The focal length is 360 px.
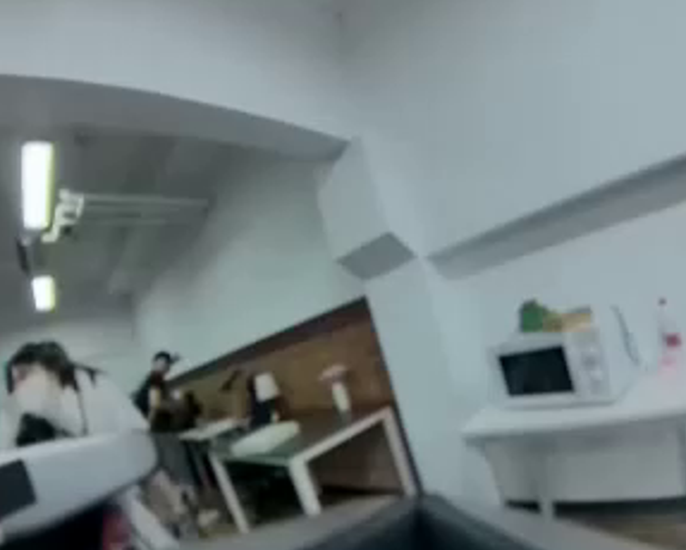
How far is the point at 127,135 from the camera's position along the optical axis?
2951 millimetres

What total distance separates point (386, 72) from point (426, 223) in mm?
875

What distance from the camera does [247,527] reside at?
2.309 m

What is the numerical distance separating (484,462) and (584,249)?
0.970m

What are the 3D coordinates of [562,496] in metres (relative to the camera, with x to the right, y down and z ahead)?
(1.063, 1.098, 1.339)

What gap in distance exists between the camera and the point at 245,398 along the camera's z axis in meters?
3.459

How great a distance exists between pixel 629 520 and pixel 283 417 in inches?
98.97

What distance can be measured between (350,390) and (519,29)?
231.5 centimetres

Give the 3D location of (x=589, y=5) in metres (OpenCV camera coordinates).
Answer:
(0.910, -1.127, 1.057)

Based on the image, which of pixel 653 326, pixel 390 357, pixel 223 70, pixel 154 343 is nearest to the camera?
pixel 653 326

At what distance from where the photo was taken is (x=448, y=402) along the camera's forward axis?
1.610m

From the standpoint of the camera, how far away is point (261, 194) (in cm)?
280.8

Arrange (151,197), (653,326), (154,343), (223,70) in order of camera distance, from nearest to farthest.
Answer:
(653,326)
(223,70)
(151,197)
(154,343)

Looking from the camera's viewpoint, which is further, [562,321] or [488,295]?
[488,295]

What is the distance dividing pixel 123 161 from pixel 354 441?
10.756 feet

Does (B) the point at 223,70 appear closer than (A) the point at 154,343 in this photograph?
Yes

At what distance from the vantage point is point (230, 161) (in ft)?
10.392

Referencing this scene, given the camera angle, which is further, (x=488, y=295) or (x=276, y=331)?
(x=276, y=331)

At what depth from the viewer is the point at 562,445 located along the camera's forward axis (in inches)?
53.33

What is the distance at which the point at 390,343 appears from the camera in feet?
6.105

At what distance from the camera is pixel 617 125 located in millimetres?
1039

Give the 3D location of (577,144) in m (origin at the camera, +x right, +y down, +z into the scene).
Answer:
(0.869, -0.530, 1.157)

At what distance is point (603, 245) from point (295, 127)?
142.9cm
